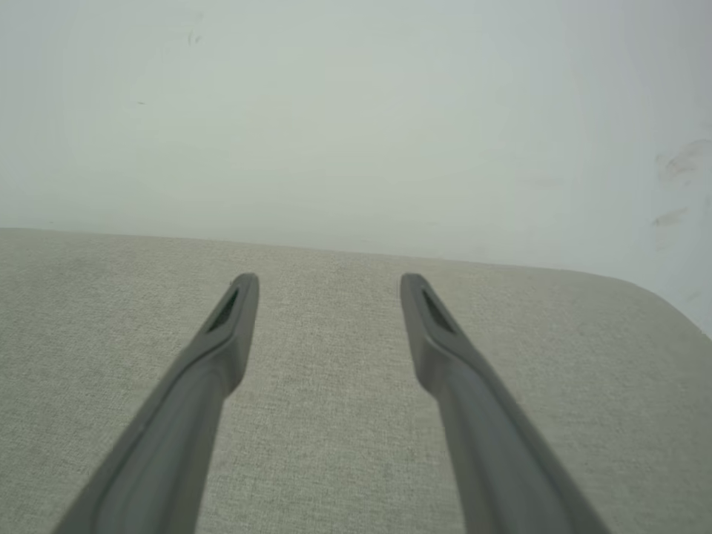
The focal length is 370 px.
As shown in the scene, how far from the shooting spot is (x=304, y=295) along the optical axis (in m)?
0.372

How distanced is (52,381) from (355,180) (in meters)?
0.465

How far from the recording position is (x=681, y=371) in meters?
0.326

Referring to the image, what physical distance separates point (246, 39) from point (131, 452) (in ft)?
1.888

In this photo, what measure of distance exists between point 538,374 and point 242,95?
1.712 ft

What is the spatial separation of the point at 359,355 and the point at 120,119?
56.3 cm

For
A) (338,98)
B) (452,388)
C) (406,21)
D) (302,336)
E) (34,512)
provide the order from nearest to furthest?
(452,388) < (34,512) < (302,336) < (406,21) < (338,98)

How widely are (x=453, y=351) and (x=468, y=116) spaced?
52.9 centimetres

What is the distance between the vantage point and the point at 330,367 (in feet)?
0.950

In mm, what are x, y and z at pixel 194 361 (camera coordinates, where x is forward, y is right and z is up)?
(75, -34, -20)

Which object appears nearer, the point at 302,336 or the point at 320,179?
the point at 302,336

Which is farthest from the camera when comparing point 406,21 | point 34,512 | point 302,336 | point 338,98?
point 338,98

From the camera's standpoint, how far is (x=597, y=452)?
0.822 ft

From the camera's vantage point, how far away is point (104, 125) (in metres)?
0.564

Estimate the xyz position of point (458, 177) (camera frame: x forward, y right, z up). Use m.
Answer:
(0.577, 0.158, 0.139)

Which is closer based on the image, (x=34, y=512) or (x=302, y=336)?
(x=34, y=512)

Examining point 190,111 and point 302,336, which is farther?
point 190,111

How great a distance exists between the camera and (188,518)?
59 millimetres

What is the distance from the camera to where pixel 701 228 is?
598mm

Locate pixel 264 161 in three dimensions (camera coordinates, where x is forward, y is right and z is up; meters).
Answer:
(0.579, -0.150, 0.173)

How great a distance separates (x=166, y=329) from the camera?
12.25 inches

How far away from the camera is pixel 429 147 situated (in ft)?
1.828

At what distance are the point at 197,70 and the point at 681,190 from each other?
0.751 m
